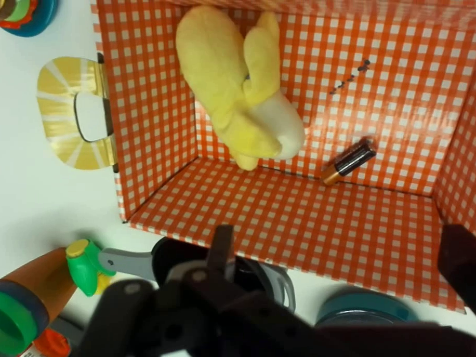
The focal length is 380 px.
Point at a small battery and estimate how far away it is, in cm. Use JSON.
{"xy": [351, 162], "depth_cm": 31.0}
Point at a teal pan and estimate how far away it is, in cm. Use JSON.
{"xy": [366, 307], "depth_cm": 37.4}
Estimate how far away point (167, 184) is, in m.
0.33
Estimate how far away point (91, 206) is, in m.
0.45
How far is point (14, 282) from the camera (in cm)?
42.5
